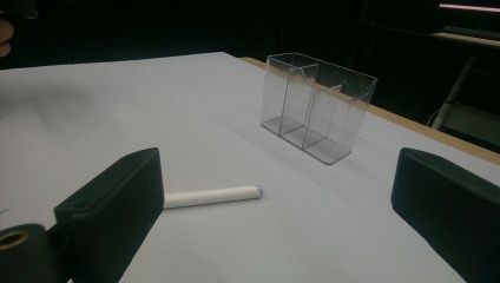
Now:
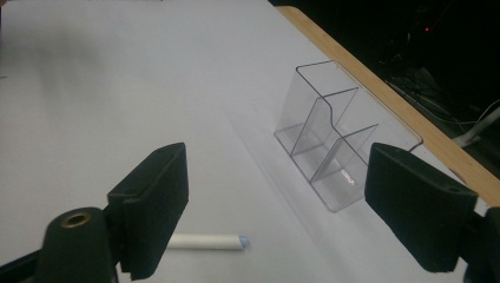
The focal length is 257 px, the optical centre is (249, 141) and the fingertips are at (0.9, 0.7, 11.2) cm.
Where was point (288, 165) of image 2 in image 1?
[280, 143]
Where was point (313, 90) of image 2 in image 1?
[285, 65]
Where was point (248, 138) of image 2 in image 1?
[238, 130]
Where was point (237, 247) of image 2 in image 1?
[256, 195]
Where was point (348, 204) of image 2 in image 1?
[340, 158]
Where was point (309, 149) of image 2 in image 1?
[293, 129]
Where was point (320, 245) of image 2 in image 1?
[327, 187]
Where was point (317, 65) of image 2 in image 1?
[283, 55]
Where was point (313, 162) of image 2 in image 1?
[300, 137]
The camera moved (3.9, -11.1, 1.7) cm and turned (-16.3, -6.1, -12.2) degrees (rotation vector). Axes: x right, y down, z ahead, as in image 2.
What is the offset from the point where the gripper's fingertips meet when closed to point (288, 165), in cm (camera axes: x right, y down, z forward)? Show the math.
Match in image 1: (280, 143)
Lens distortion: small
Corrected for the turn = (280, 143) rotated by (16.3, 6.1, 12.2) degrees = (317, 78)
Shift in y = 78 - 165 = -87 px
Pixels from centre = 78 - 141 = -63 px
Depth = (focal length · move down - pixels from centre · move ahead) / shift = (257 · (-11.1) - (-63) · 1.7) / (-87) = (-2852.7 - (-107.1)) / (-87) = -2745.6 / (-87) = 31.6 cm
Right of the camera = (x - centre x) · depth / focal length = (288 - 249) · 31.6 / 257 = 4.8 cm
Down from the camera = (y - centre y) · depth / focal length = (165 - 141) · 31.6 / 257 = 3.0 cm
From the fingertips = (right, down, depth) - fingertips = (4.8, 3.0, 31.6) - (0.9, 0.7, 11.2) = (3.9, 2.3, 20.4) cm
Would the fingertips close on that exact spot? no
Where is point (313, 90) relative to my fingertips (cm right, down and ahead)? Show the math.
Match in image 1: (285, 65)
Lens distortion: small
Corrected for the turn = (285, 65) rotated by (16.3, 6.1, 12.2) degrees = (347, -13)
Shift in y = -13 - 90 = -103 px
Pixels from centre = -13 - 141 = -154 px
Depth = (focal length · move down - pixels from centre · move ahead) / shift = (257 · (-11.1) - (-154) · 1.7) / (-103) = (-2852.7 - (-261.8)) / (-103) = -2590.9 / (-103) = 25.2 cm
Right of the camera = (x - centre x) · depth / focal length = (313 - 249) · 25.2 / 257 = 6.3 cm
Down from the camera = (y - centre y) · depth / focal length = (90 - 141) · 25.2 / 257 = -5.0 cm
From the fingertips = (right, down, depth) - fingertips = (6.3, -5.0, 25.2) - (0.9, 0.7, 11.2) = (5.4, -5.7, 14.0) cm
Would the fingertips close on that exact spot? no
